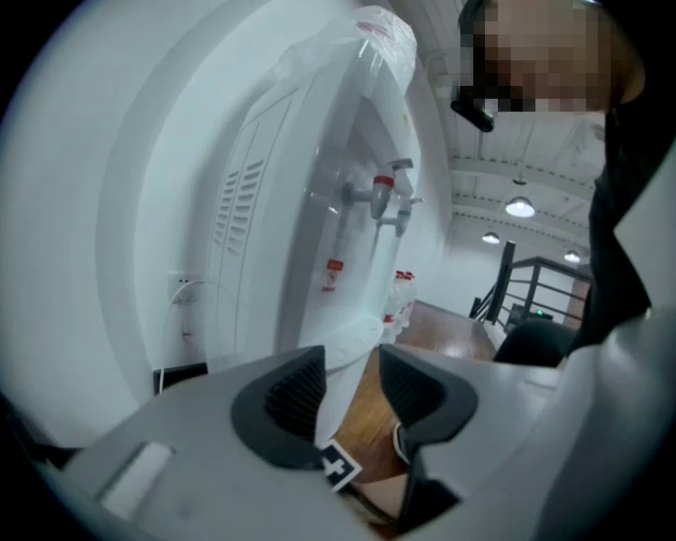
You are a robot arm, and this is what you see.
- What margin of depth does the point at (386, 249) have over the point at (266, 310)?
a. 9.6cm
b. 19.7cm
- b
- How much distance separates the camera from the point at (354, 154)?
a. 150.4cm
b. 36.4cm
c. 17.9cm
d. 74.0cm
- c
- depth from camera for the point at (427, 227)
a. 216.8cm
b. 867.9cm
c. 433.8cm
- a
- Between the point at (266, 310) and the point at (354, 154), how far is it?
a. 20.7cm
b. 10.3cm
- a
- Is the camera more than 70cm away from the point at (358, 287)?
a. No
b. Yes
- a
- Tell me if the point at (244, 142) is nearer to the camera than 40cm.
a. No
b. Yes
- b
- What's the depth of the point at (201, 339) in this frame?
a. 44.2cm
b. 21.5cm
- a
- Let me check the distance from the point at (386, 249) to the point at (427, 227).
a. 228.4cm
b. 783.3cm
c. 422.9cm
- a
